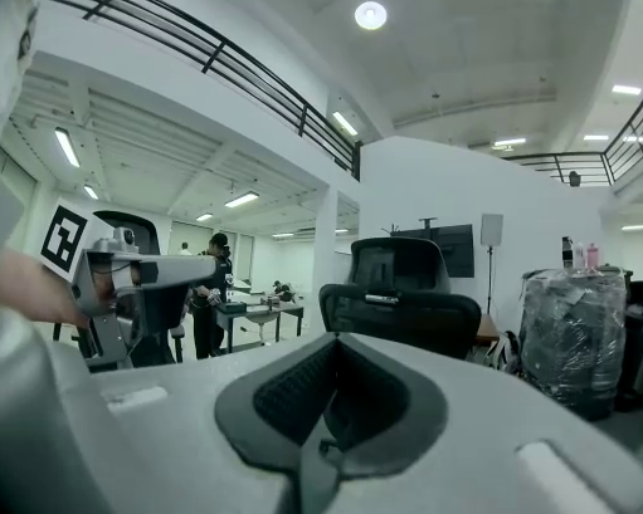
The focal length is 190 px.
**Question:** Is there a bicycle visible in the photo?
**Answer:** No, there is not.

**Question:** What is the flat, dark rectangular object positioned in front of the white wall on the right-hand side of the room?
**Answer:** It appears to be a display screen.

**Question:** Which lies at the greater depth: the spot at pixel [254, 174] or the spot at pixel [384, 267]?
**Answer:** spot at pixel [254, 174]

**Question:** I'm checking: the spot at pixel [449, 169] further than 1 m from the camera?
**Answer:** yes

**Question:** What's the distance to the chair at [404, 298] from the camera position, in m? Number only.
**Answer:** 0.47

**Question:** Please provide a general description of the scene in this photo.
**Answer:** The photo shows a spacious white interior with an upper level bordered by dark railings and lit by ceiling lights. Dark gripper jaws occupy the foreground, with office furniture and a large plastic-wrapped item beyond them. A person in dark clothing stands near a table in the background.

